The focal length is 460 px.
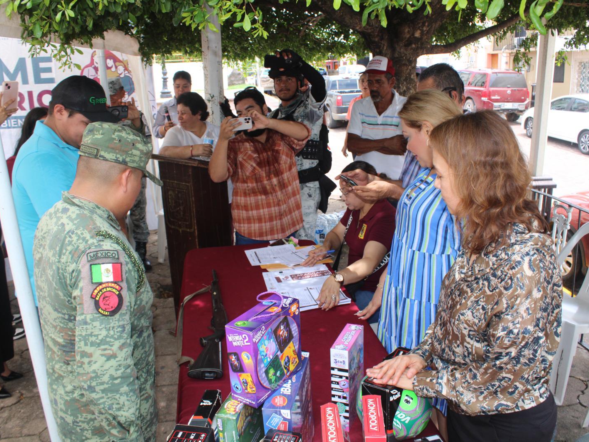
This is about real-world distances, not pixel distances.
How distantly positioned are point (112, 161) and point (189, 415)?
2.93 ft

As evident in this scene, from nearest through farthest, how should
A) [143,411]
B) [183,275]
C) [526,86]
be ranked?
1. [143,411]
2. [183,275]
3. [526,86]

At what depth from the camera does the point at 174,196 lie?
371 centimetres

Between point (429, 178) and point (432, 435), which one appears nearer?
point (432, 435)

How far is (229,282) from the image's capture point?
2603 millimetres

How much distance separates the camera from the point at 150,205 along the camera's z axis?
6.54 meters

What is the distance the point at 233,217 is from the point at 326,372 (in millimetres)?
1874

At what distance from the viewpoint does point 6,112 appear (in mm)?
3084

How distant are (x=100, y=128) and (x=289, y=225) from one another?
1.99 meters

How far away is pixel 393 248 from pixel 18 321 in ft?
12.3

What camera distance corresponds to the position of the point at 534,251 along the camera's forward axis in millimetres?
1300

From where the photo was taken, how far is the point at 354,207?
2694 mm

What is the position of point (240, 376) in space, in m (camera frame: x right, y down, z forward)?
(-0.15, 0.42, 1.24)

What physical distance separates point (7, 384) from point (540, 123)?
24.3 ft

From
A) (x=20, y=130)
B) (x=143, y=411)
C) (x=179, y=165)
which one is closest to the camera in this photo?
(x=143, y=411)

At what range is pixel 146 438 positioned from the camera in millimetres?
1634

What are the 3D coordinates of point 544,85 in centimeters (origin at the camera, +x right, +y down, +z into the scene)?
(371, -201, 680)

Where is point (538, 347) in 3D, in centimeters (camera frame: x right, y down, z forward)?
(69, 36, 131)

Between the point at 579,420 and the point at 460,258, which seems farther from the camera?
the point at 579,420

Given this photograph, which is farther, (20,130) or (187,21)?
(20,130)

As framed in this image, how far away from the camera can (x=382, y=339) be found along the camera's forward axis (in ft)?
7.27

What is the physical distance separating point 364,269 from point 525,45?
4982 millimetres

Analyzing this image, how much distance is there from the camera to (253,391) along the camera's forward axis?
4.05 feet
